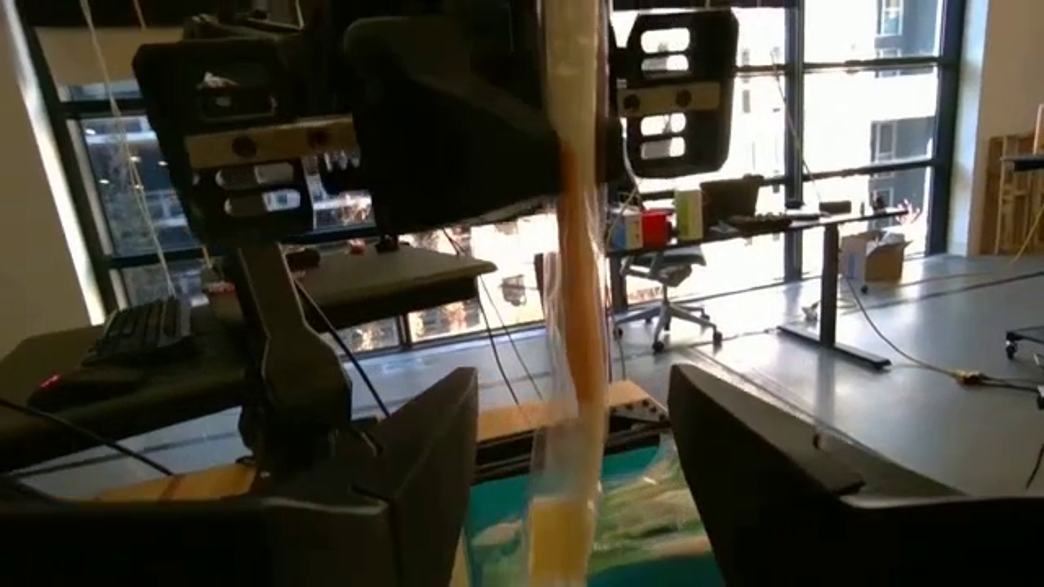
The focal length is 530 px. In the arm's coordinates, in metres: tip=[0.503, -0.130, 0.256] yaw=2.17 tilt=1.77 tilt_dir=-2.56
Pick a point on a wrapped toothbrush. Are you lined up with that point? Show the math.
Wrapped toothbrush: pixel (571, 375)
Spot straight below the gripper: (583, 382)
Gap right in the picture ≈ -0.002 m
Gap up in the picture ≈ 0.002 m
Picture right, in the arm's axes = (cos(yaw), sin(yaw)) = (cos(2.17), sin(2.17)) = (-0.564, 0.826)
Picture up, in the arm's axes = (-sin(yaw), cos(yaw)) = (-0.826, -0.564)
Move = gap right × picture right + gap up × picture up = -0.002 × (-0.564, 0.826) + 0.002 × (-0.826, -0.564) = (-0.001, -0.003) m
Goal = tip + move = (0.503, -0.130) + (-0.001, -0.003) = (0.502, -0.133) m
Length of the move = √((-0.001)² + (-0.003)²) = 0.003 m
Lined up (within 0.02 m)? 0.003 < 0.02, so yes
